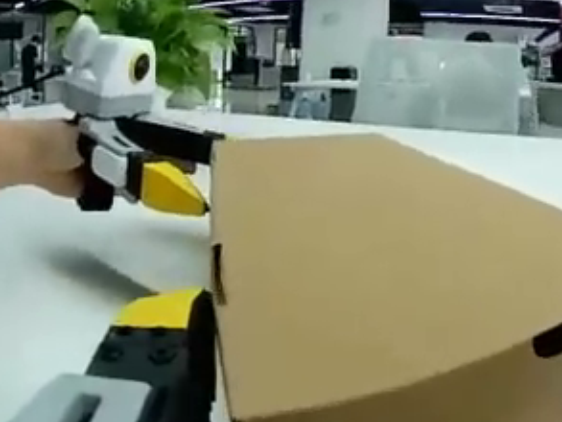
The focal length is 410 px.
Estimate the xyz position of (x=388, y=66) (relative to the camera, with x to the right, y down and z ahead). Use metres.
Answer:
(0.295, -0.407, 1.050)

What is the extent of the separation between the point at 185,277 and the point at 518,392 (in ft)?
0.888

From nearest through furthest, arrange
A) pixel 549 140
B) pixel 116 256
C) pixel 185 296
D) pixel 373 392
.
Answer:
1. pixel 373 392
2. pixel 185 296
3. pixel 116 256
4. pixel 549 140

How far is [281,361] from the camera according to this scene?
8.6 centimetres

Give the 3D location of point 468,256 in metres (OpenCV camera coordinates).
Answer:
(0.062, 0.017, 0.125)

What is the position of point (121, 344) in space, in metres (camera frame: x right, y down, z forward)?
(-0.043, 0.035, 0.093)

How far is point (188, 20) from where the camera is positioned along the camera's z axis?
66.5 cm

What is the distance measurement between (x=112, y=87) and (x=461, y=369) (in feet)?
0.968

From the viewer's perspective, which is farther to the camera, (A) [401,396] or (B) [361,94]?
(B) [361,94]

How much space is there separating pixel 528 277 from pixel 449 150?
2.202ft

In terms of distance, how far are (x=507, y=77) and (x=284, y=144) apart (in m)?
0.859

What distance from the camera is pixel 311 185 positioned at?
0.703 ft

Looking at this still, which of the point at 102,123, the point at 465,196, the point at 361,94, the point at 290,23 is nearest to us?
the point at 465,196

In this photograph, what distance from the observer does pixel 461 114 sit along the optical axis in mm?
950

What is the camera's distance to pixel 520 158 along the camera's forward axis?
24.82 inches

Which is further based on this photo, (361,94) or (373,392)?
(361,94)

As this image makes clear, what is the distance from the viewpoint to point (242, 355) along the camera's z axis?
90mm

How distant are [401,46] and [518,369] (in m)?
1.114

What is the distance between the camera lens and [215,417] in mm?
183

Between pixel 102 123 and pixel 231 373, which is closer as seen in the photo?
pixel 231 373

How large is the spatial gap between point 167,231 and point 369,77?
863 millimetres

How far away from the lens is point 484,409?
0.082 meters

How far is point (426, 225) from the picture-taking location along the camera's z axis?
6.08 inches
